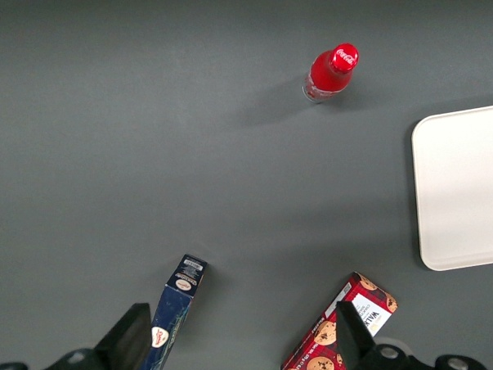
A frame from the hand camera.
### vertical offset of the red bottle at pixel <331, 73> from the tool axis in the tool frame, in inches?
up: 6.3 inches

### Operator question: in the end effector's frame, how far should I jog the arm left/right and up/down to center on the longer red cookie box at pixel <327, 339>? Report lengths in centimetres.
right: 12.2 centimetres, then down: 24.1 centimetres

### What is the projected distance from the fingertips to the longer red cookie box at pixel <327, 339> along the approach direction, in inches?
around 13.2 inches

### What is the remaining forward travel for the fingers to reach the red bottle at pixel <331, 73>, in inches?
around 8.3 inches

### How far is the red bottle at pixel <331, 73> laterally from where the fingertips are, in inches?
right: 3.4 inches

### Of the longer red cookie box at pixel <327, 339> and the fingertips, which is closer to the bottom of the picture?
the longer red cookie box at pixel <327, 339>

